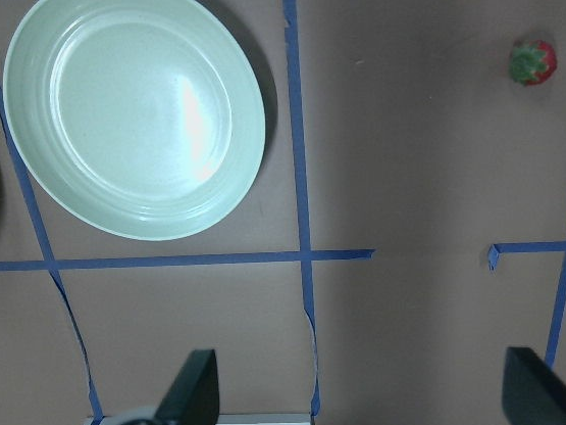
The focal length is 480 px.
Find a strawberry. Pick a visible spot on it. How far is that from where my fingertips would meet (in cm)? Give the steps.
Where the fingertips would meet: at (359, 358), depth ~ 15.9 cm
Strawberry: at (533, 60), depth ~ 33.5 cm
Forward = object depth - fingertip depth = 33.5 - 15.9 = 17.6 cm
Right of the fingertips ~ 13.5 cm
Down from the fingertips ~ -16.6 cm
Total distance = sqrt(forward**2 + right**2 + down**2) = sqrt(17.6**2 + 13.5**2 + (-16.6)**2) = 27.7 cm
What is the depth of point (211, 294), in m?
0.454
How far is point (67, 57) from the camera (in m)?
0.359
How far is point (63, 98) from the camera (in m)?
0.372
